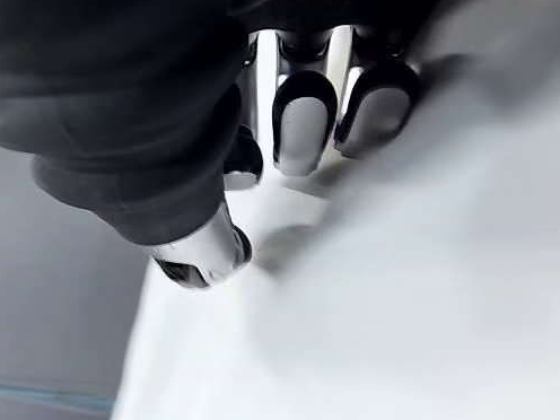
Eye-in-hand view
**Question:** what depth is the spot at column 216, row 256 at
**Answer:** Close to 87 millimetres.

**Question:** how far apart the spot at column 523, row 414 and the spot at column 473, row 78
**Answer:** 80 millimetres or so.

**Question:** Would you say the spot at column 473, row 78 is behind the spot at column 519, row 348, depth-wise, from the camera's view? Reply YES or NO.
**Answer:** NO

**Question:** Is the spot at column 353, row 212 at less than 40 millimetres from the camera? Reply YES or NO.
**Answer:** NO

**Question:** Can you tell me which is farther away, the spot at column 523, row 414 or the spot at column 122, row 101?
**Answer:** That would be the spot at column 523, row 414.

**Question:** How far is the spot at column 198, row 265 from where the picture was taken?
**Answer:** Looks like 87 millimetres.

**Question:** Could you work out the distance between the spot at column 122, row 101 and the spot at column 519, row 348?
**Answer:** Just about 112 millimetres.

